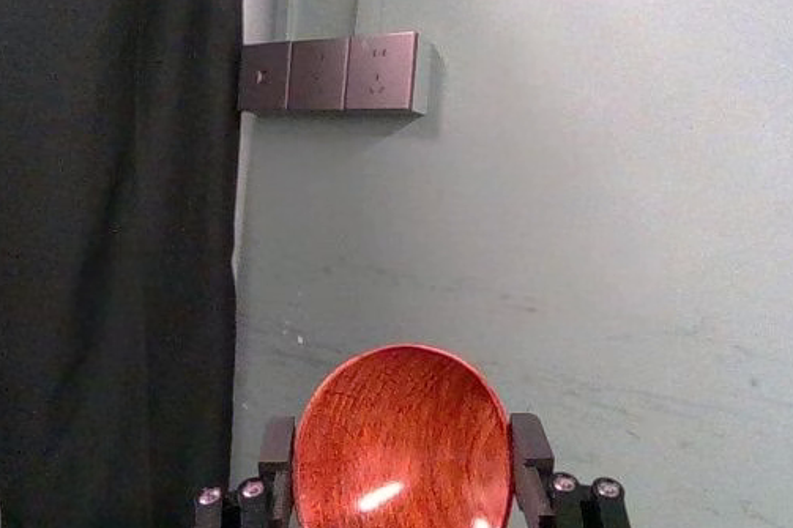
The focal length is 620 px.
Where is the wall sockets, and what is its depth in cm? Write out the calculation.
Position in the image: (331, 74)
Edge pixels: (334, 40), (334, 111)
Size in the image = 111 - 40 = 71 px
True size: about 8.4 cm
Depth = focal length * true size / size in the image = 620 * 8.4 / 71 = 73.4 cm
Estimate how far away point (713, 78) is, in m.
0.558
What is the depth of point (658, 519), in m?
0.580
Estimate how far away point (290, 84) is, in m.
0.780
